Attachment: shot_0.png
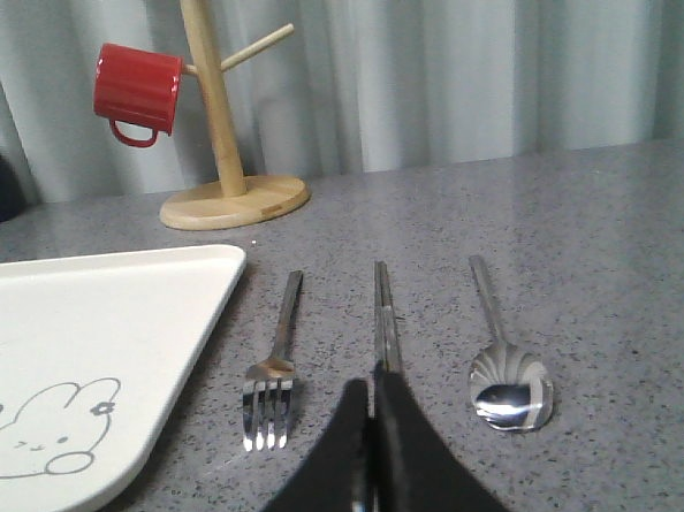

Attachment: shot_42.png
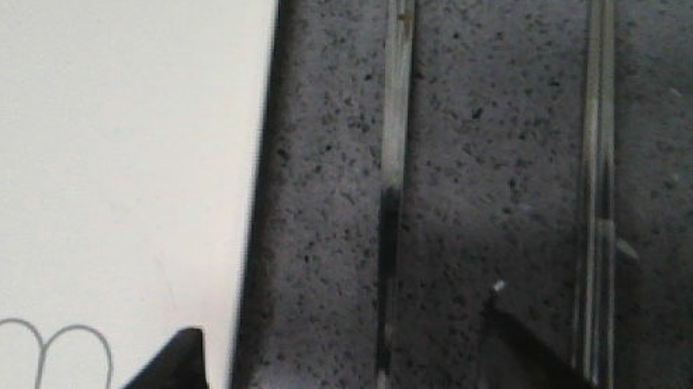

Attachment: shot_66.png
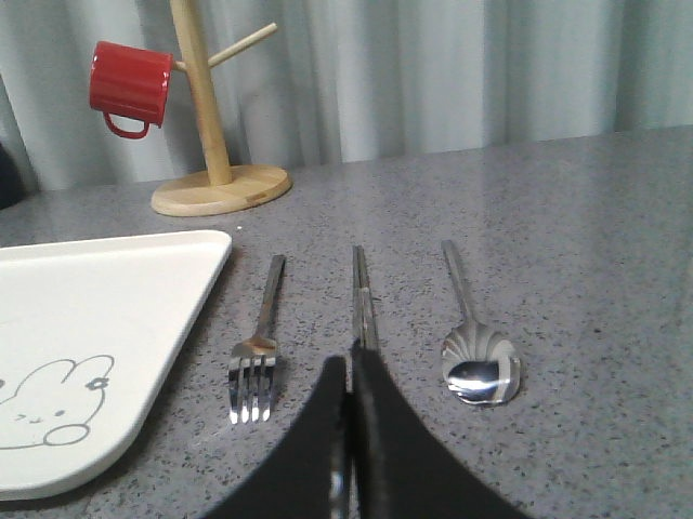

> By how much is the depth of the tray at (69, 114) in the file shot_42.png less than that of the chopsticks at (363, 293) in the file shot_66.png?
12.0 centimeters
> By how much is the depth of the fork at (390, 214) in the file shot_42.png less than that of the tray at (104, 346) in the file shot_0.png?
13.0 centimeters
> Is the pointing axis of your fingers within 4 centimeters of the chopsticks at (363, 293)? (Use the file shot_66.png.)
no
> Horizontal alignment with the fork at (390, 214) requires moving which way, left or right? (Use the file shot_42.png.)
right
